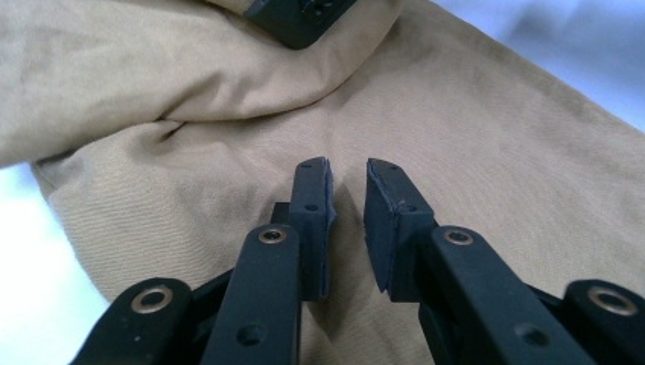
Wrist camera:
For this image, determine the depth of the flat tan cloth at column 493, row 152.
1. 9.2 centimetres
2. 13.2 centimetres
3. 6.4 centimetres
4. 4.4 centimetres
2
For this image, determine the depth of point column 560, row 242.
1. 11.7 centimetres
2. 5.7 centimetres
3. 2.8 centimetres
1
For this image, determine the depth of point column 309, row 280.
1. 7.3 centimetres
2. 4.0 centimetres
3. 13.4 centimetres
1
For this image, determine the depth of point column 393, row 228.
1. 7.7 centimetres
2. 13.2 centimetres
1
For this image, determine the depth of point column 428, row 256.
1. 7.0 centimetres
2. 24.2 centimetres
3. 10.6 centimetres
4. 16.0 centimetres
1
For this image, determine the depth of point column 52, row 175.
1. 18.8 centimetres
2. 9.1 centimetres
2
